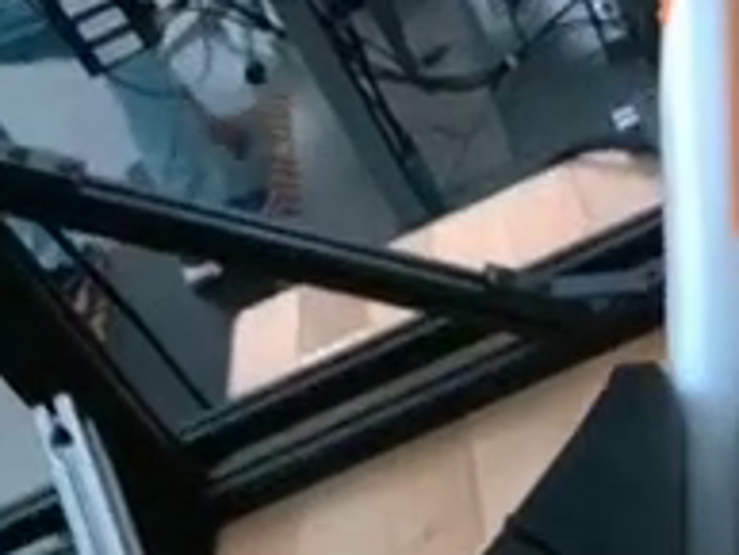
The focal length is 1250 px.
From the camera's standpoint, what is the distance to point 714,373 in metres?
0.097

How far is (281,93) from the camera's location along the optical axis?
3.312 meters

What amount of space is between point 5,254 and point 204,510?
0.168 metres

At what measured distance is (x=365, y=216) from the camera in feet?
8.501

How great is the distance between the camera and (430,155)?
7.714 feet

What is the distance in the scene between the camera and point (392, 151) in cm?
196.4

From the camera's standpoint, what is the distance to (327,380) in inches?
26.70

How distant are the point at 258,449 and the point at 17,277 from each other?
156 millimetres

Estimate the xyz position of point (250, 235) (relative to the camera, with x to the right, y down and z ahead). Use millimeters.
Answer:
(-50, -19, 575)

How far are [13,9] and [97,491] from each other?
58.53 inches

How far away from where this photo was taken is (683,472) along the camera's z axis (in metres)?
0.084

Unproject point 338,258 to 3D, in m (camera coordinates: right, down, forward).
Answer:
(-0.011, -0.009, 0.584)

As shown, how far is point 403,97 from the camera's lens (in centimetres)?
255.5

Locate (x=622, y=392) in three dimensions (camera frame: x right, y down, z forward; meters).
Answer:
(0.020, 0.009, 0.097)

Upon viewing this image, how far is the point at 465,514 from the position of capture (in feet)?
1.905
